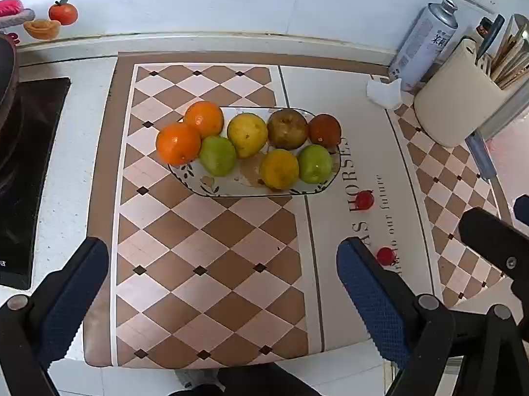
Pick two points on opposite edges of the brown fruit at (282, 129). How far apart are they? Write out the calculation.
Real size ≈ 6.3 cm
Opposite edges: (268, 129), (308, 129)
Apparent size = 308 - 268 = 40 px
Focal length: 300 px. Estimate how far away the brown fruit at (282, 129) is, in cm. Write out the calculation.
Depth = focal length × real size / apparent size = 300 × 6.3 / 40 = 47.2 cm
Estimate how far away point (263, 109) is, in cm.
49.6
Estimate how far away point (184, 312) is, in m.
0.358
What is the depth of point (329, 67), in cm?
60.3
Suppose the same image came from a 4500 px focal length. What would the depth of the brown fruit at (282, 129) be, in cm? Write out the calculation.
Depth = focal length × real size / apparent size = 4500 × 6.3 / 40 = 708.8 cm
